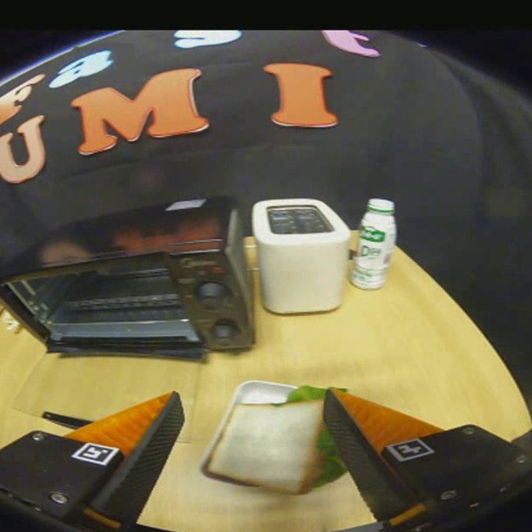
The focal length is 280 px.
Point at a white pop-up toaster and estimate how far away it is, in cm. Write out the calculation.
Pixel: (301, 257)
Edge pixels: (257, 258), (349, 253)
Apparent size = sqrt((349 - 257)^2 + (258 - 253)^2) = 92 px
Real size: about 11.9 cm
Depth = focal length * real size / apparent size = 280 * 11.9 / 92 = 36.2 cm
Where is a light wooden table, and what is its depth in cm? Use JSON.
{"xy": [399, 358], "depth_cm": 33.5}
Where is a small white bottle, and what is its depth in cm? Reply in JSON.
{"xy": [374, 243], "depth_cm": 39.2}
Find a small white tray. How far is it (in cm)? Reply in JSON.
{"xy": [256, 392], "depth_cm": 30.8}
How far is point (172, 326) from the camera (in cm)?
36.9
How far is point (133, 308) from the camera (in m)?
0.429
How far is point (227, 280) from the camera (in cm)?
26.4
